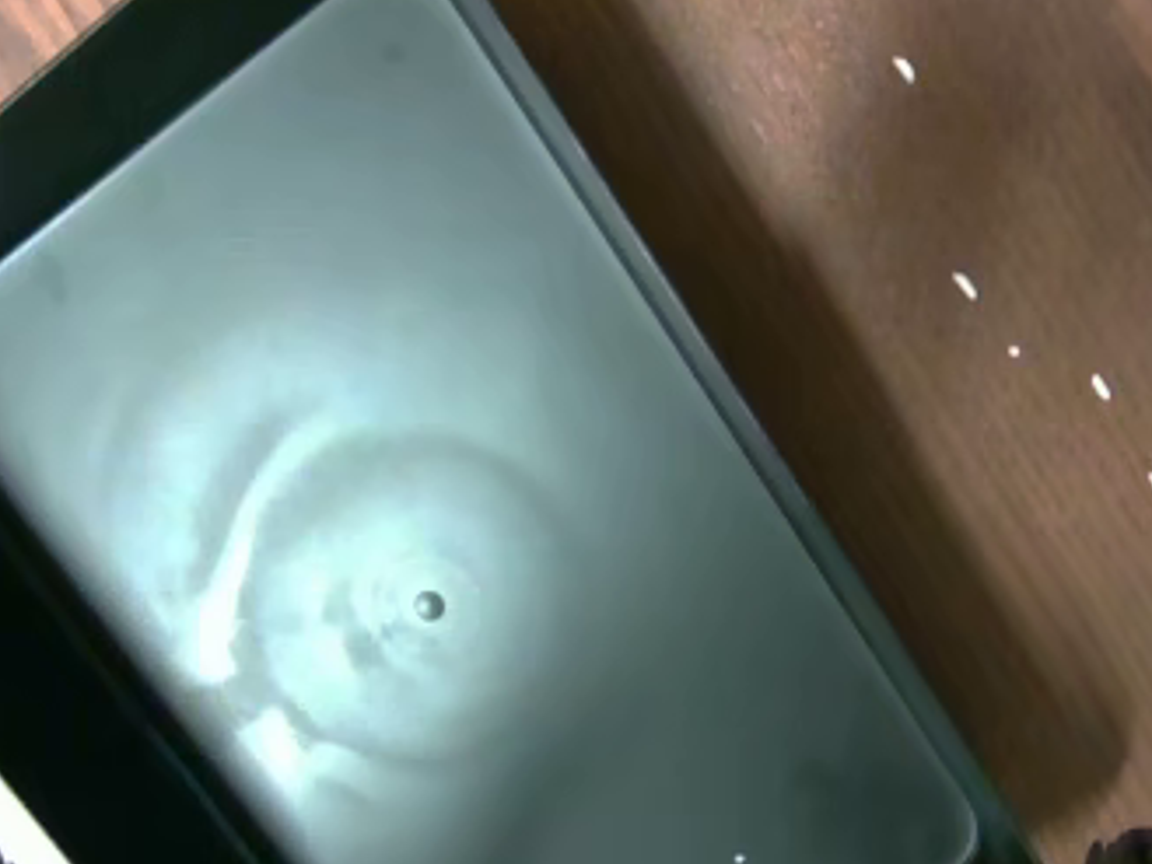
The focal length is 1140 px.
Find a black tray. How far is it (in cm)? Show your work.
Location: (509, 792)
Opposite edges: (51, 829), (731, 391)
Span in the image = sqrt((731 - 51)^2 + (829 - 391)^2) = 809 px
Real span ≈ 18.6 cm
Distance = focal length * real span / span in the image = 1140 * 18.6 / 809 = 26.2 cm
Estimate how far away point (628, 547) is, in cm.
26.4
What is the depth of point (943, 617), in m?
0.26
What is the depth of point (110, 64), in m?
0.22
